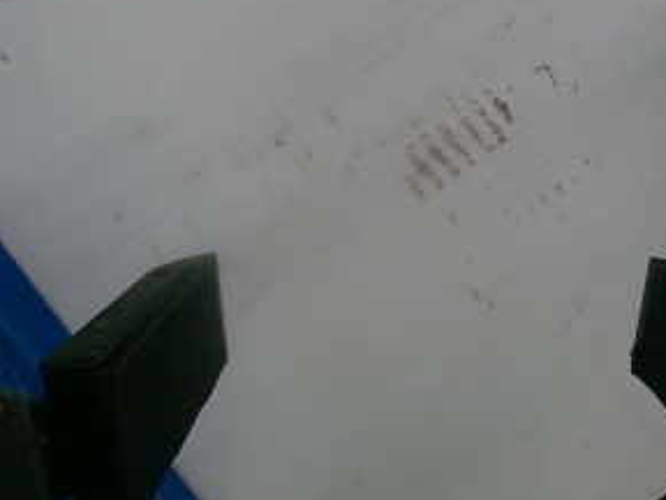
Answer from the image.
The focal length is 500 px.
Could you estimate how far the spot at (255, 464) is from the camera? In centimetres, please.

I'd say 28.0 centimetres.

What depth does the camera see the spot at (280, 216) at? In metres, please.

Roughly 0.277 metres.

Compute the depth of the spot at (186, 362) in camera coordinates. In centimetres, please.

Roughly 8.6 centimetres from the viewpoint.

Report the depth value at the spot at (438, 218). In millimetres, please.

275 millimetres from the camera.

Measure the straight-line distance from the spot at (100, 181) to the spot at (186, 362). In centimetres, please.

About 22.3 centimetres.

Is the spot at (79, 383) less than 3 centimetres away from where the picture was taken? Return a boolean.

False

